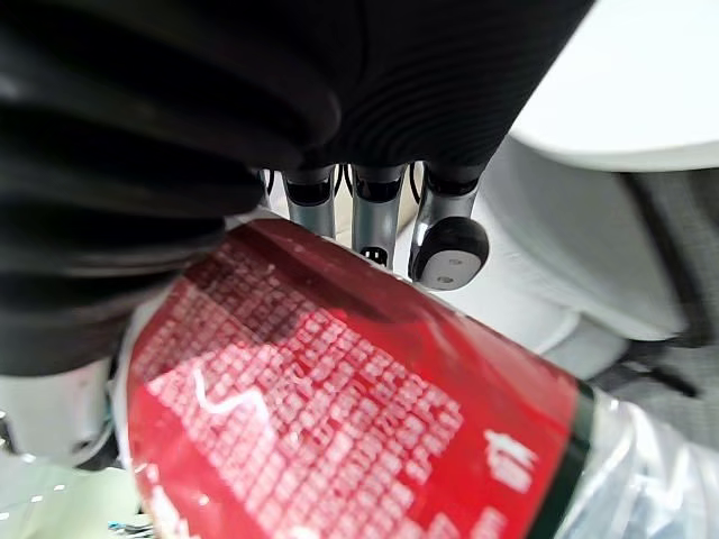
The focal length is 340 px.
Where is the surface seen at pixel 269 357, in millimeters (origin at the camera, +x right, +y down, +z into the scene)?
(-17, 15, 69)

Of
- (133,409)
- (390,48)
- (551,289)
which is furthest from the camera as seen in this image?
(551,289)

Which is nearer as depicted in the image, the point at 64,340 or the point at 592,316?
the point at 64,340

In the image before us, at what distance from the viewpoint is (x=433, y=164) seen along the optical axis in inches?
3.60

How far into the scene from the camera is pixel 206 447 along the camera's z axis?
65mm

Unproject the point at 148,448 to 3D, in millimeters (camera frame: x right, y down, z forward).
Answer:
(-41, 34, 68)

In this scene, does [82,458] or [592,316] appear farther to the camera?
[592,316]

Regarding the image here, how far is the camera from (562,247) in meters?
0.424

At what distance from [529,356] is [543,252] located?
38.2 centimetres

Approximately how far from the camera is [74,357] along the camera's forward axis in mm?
65

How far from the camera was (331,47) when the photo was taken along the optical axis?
4.7cm

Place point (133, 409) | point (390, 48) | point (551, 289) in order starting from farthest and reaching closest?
point (551, 289), point (133, 409), point (390, 48)

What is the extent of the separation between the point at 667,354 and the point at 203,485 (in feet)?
2.511

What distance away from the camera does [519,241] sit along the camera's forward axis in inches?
15.56

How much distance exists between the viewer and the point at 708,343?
53.1 centimetres

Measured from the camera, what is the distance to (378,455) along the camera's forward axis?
0.060m

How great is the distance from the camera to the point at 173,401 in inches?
2.75

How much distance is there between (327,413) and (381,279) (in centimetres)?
3.3

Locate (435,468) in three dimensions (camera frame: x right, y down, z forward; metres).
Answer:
(0.015, 0.032, 0.058)

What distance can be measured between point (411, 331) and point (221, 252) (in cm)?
4.7

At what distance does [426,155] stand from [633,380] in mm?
728

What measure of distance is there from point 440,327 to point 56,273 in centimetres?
7.0
